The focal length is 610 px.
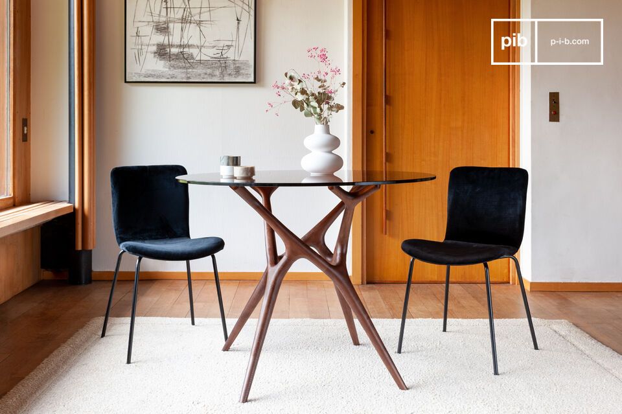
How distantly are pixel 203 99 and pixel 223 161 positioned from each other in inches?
70.1

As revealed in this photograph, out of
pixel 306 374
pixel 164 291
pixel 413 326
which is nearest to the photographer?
pixel 306 374

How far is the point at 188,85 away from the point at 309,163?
183 centimetres

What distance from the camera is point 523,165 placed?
4.09 meters

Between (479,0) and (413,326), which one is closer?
(413,326)

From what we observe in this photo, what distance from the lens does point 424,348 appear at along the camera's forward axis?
2779 millimetres

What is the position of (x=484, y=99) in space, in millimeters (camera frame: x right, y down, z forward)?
(1202, -743, 4227)

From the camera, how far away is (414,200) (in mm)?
4266

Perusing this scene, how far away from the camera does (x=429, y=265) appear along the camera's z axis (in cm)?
429

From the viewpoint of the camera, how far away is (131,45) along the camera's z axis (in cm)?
416

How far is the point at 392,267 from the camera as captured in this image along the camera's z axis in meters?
4.29

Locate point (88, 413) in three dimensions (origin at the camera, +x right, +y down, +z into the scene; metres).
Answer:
(-0.76, 0.70, 2.09)

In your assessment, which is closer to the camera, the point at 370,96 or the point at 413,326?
the point at 413,326

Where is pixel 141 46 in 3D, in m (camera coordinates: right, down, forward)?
(-1.15, -1.09, 4.16)

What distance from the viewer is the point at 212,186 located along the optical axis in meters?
4.25

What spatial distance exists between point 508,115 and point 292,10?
5.43 ft

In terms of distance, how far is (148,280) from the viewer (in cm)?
428

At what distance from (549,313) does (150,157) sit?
9.05ft

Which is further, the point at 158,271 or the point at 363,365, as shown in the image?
the point at 158,271

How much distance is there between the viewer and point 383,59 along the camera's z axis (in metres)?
4.18

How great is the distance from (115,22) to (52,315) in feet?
6.68

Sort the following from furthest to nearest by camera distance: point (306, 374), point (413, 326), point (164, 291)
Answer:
point (164, 291), point (413, 326), point (306, 374)

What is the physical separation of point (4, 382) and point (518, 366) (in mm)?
2053
